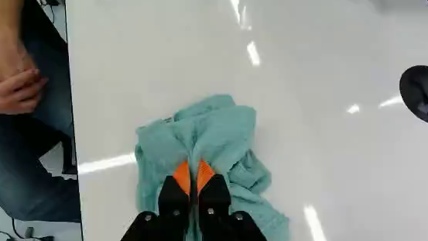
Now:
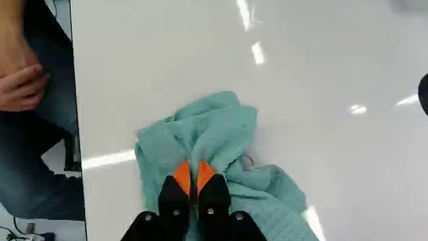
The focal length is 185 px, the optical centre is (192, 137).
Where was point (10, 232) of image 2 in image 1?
[9, 237]
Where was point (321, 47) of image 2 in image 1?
[305, 46]
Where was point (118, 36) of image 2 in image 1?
[112, 39]
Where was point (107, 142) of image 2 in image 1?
[101, 140]
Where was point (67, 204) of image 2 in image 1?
[65, 206]
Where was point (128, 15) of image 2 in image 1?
[121, 19]
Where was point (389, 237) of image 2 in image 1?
[374, 226]
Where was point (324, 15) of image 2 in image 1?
[308, 16]
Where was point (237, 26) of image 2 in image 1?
[225, 28]
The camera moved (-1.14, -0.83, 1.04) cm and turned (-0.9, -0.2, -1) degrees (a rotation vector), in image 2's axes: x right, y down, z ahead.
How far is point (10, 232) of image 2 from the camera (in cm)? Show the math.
Same point in image 1: (9, 237)
Lens distortion: too large to triangulate
Estimated depth ≈ 97.1 cm
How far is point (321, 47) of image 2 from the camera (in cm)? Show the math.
Same point in image 1: (305, 46)
Lens distortion: small
Corrected for the turn = (305, 46) rotated by (0.9, 0.2, 1) degrees = (308, 44)
Disparity in x = 308 - 321 = -13 px
Pixels from centre = 308 - 192 = 116 px
Depth = (focal length * move right - pixels from centre * move ahead) / disparity = (185 * (-1.14) - 116 * 1.04) / (-13) = (-210.9 - 120.64) / (-13) = -331.54 / (-13) = 25.5 cm
